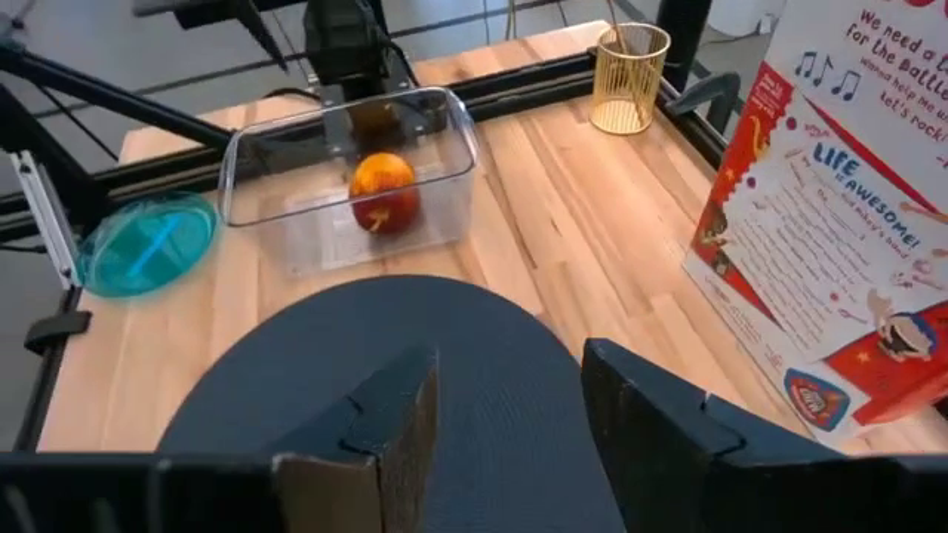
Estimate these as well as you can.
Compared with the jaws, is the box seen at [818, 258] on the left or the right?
right
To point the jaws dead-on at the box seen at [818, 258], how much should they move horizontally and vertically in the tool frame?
right by 220 mm, then down by 48 mm
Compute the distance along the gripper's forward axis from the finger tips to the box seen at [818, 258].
202 mm
